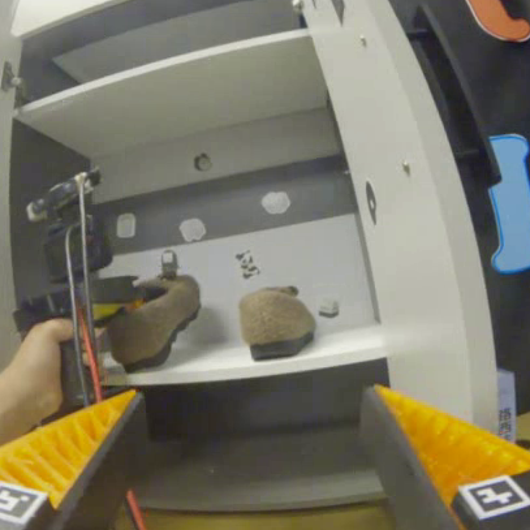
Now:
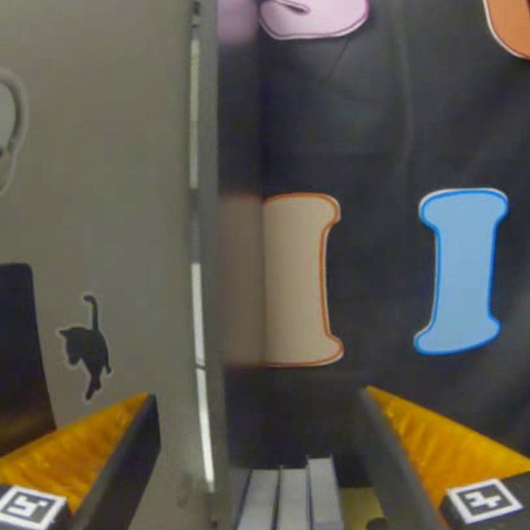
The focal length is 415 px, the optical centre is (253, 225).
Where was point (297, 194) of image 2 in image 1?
hidden
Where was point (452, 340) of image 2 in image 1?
[521, 259]
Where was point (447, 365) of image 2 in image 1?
[524, 283]
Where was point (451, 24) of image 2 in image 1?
[450, 24]
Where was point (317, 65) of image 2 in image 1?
hidden
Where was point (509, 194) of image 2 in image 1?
[527, 137]
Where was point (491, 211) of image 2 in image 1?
[518, 151]
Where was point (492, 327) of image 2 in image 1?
out of view
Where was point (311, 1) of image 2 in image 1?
hidden
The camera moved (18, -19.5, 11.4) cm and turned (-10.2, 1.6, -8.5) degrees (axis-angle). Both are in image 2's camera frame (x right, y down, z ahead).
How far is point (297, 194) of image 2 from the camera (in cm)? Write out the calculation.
Same point in image 1: hidden, so can't triangulate
Depth by eye ~ 65.0 cm
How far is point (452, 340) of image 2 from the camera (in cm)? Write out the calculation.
Same point in image 1: (521, 259)
Lens distortion: too large to triangulate
Depth by eye ~ 63.2 cm
